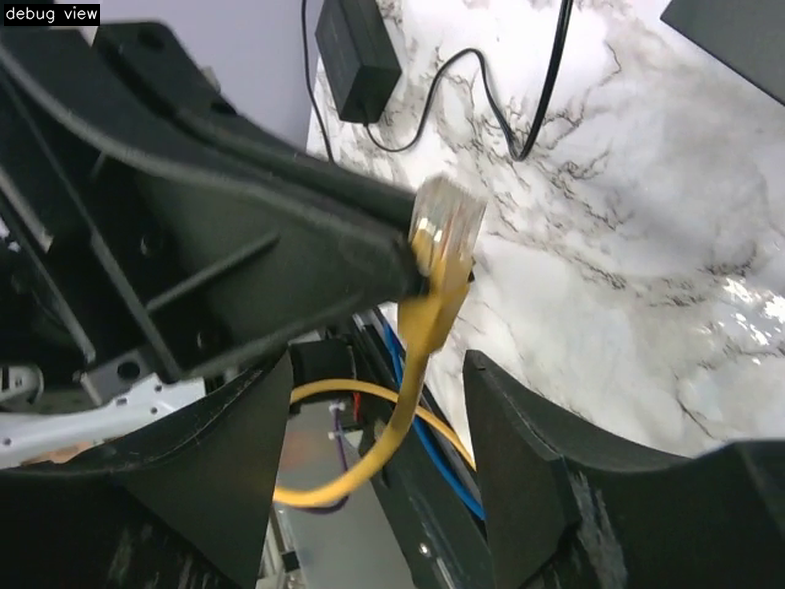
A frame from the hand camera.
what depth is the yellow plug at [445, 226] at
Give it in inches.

about 3.5 inches

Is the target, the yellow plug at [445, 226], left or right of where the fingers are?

right

